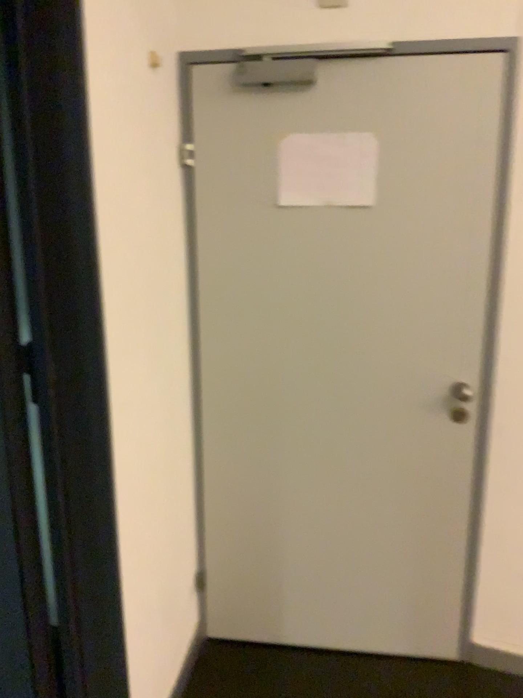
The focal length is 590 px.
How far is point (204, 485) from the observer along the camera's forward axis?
212 centimetres

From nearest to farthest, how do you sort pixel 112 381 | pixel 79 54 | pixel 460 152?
pixel 79 54 → pixel 112 381 → pixel 460 152

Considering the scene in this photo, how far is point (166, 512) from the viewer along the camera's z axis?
1932mm

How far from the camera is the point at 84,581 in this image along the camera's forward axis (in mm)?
1446

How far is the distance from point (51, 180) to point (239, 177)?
75 centimetres

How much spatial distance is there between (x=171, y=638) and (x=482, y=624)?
108cm

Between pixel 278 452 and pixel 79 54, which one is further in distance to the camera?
pixel 278 452

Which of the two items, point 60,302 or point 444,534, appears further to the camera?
point 444,534

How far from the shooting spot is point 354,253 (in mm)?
1859

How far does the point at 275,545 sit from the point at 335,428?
503mm

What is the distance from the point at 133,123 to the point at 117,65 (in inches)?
6.1

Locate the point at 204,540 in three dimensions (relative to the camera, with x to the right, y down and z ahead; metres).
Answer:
(-0.21, 0.73, 2.17)

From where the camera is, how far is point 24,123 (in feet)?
3.96

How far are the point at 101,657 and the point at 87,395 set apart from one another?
0.69m

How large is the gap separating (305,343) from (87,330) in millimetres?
831

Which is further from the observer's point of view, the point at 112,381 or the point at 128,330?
the point at 128,330

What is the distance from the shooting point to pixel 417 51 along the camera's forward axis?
1.70 meters

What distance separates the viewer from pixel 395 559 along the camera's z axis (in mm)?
2074

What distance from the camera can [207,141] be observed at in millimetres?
1841

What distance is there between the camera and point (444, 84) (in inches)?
67.4

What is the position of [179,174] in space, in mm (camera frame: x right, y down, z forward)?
(-259, -535, 1888)

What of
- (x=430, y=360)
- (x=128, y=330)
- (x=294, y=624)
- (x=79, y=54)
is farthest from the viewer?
(x=294, y=624)

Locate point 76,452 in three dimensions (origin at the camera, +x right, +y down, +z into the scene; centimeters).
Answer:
(-43, 26, 137)
